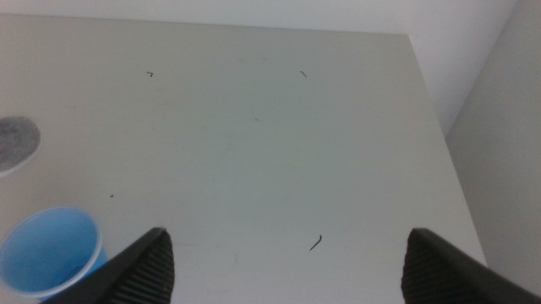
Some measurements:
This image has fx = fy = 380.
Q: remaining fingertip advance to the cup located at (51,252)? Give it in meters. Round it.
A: 0.16
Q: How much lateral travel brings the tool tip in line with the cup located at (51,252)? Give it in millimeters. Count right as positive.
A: -185
